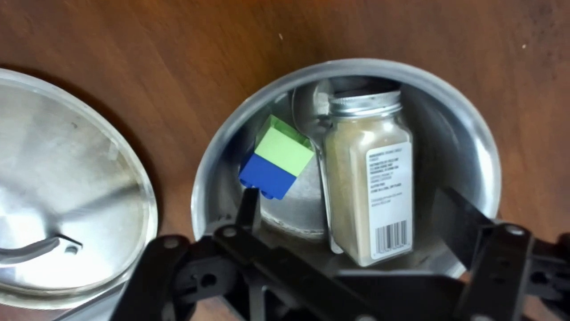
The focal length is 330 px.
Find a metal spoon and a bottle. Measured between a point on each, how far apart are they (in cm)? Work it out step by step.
Metal spoon: pixel (309, 105), depth ≈ 19.9 cm
Bottle: pixel (368, 154), depth ≈ 18.0 cm
Offset across the image ≈ 4.4 cm
Depth offset = 19.9 - 18.0 = 1.9 cm
Straight-line distance = √(offset across the image² + depth offset²) = √(4.4² + 1.9²) = 4.8 cm
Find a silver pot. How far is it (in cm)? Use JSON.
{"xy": [458, 163], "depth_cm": 18.3}
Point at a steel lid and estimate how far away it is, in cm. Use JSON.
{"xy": [78, 201], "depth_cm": 23.8}
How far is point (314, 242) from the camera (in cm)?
24.9
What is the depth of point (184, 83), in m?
0.21
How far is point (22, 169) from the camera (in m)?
0.23
